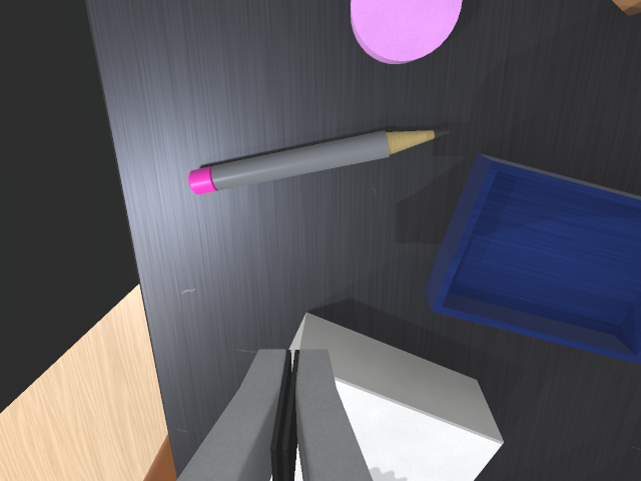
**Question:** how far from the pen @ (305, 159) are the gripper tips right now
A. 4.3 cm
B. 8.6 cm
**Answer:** B. 8.6 cm

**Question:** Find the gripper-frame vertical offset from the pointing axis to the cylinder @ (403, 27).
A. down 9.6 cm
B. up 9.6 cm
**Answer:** B. up 9.6 cm

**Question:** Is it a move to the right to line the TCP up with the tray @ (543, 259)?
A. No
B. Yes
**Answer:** B. Yes

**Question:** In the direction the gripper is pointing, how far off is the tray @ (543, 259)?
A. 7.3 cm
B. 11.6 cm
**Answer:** A. 7.3 cm

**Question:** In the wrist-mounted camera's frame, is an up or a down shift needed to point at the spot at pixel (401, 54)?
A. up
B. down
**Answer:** A. up

